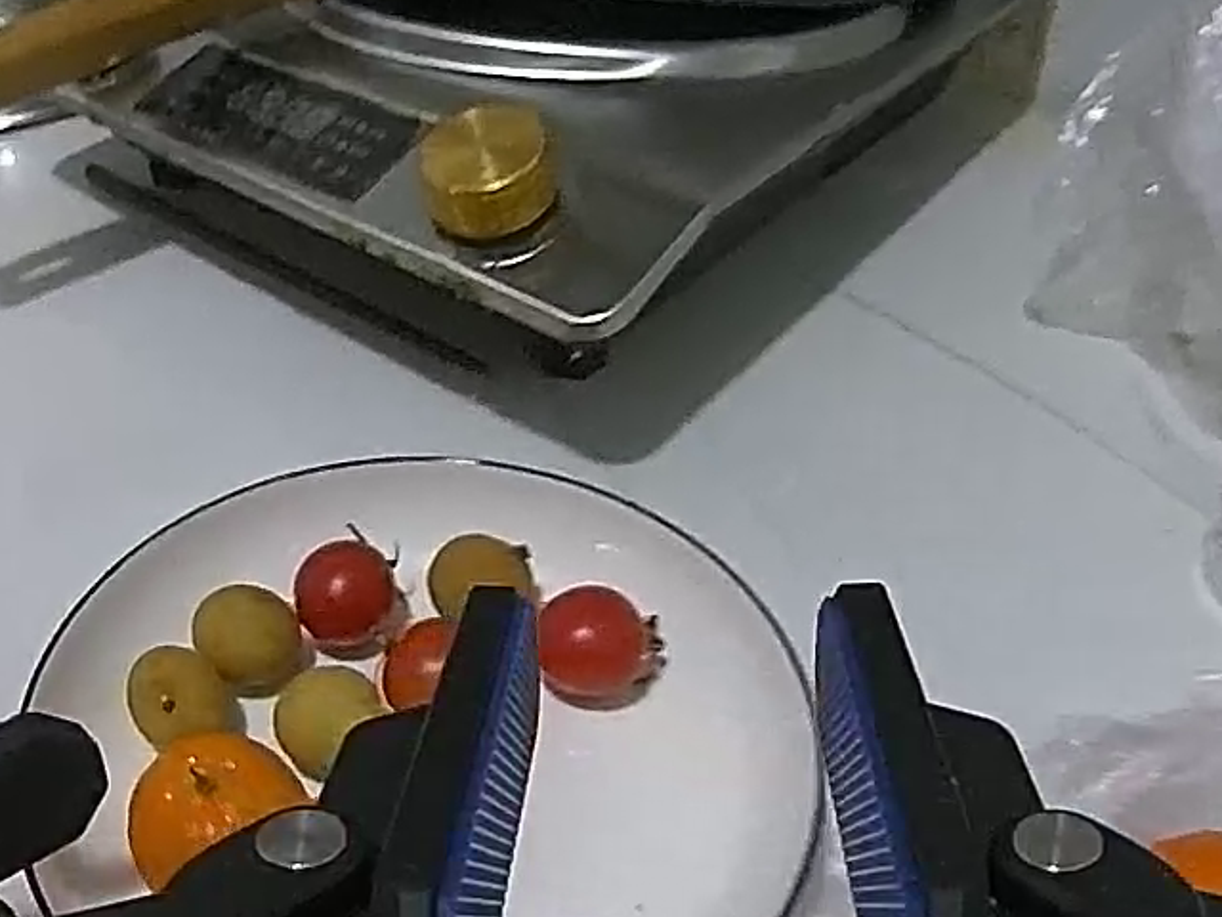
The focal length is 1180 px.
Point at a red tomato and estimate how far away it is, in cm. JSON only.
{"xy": [600, 648], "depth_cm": 26.6}
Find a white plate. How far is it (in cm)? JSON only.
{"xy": [674, 812], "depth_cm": 24.8}
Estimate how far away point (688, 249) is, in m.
0.34
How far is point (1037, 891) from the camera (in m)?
0.07
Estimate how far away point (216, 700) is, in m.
0.24
